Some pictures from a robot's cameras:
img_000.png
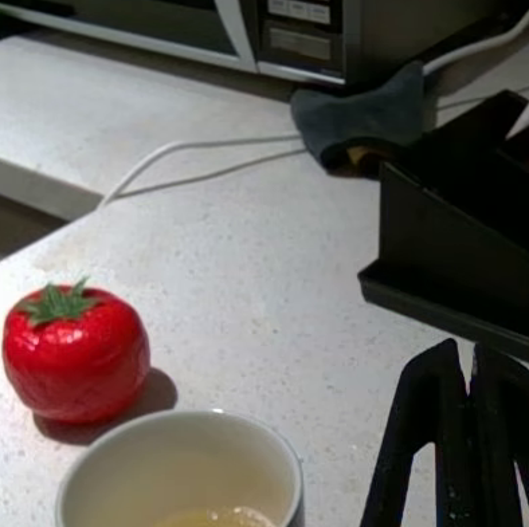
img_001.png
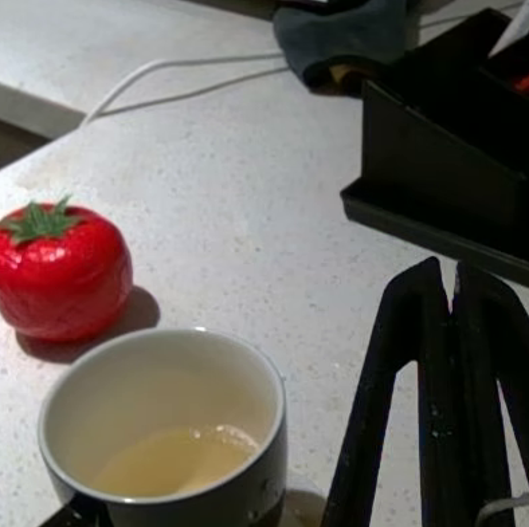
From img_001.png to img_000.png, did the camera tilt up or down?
up

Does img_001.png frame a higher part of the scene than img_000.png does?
no

